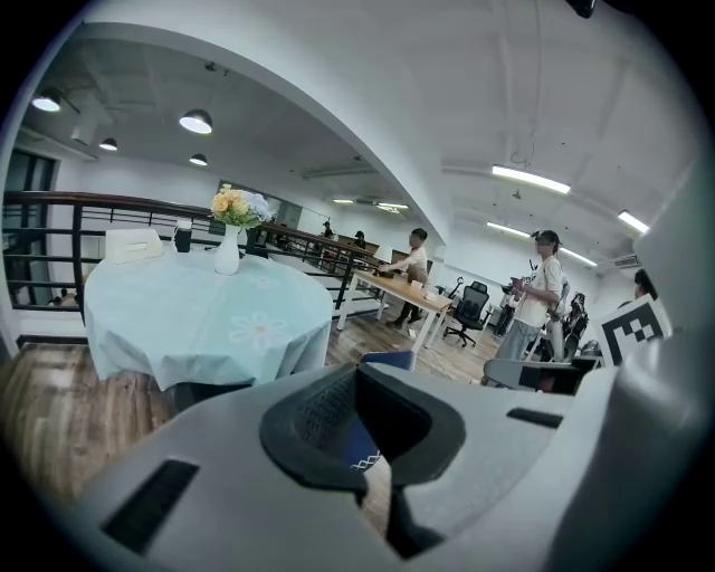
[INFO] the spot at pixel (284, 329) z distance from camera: 0.40 m.
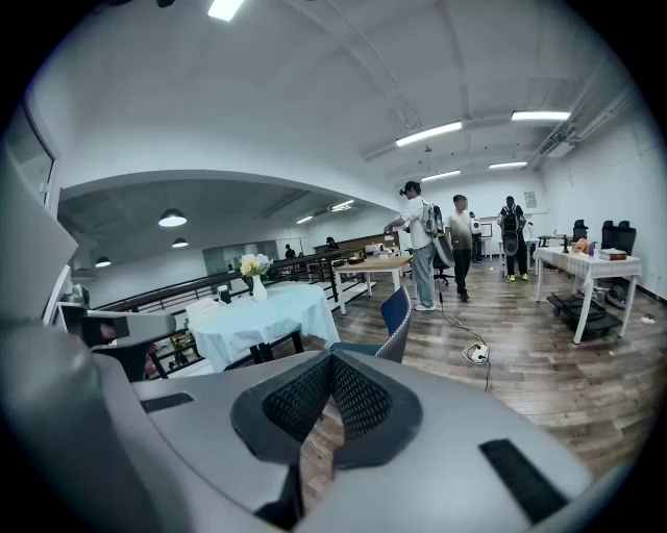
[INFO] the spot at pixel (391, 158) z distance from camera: 3.87 m.
